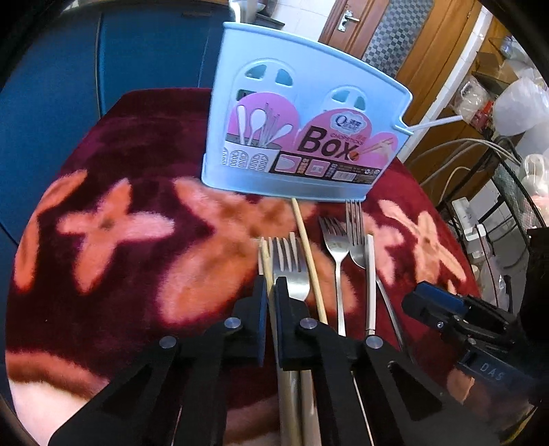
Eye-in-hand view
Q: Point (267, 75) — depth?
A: 10.9 cm
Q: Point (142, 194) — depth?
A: 15.2 cm
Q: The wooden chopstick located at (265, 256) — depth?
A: 14.6 cm
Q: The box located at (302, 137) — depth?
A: 15.0 cm
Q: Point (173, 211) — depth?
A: 15.2 cm
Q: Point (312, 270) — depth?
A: 14.9 cm
